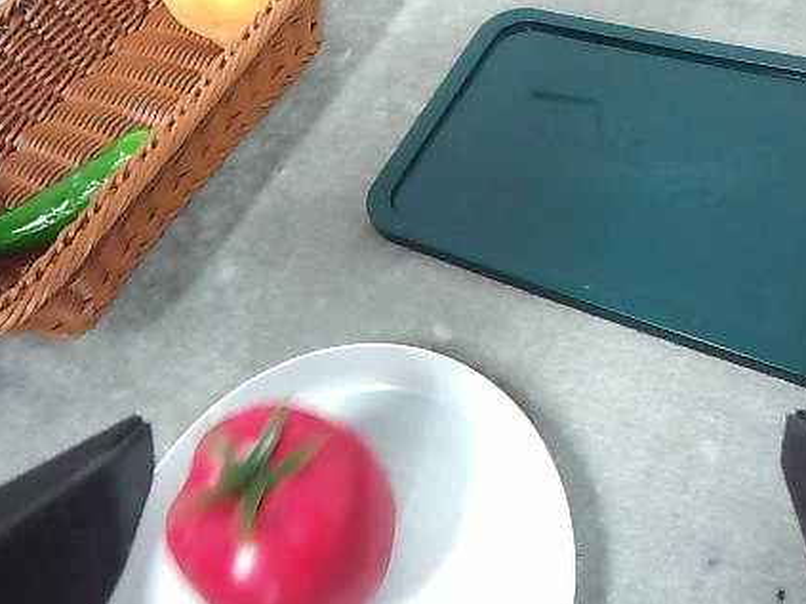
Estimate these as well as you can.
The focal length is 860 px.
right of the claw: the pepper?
Nope.

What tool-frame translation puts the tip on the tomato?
That's 6.3 cm left, 12.7 cm down and 12.8 cm forward.

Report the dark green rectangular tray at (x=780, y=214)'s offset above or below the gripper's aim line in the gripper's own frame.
The up/down move of the end effector in its own frame that lines it up with the dark green rectangular tray at (x=780, y=214) is 5.5 cm down.

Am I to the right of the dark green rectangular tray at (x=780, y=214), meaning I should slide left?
Nope.

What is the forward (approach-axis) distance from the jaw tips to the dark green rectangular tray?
The dark green rectangular tray: 24.7 cm.

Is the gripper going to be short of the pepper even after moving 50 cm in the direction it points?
Nope.

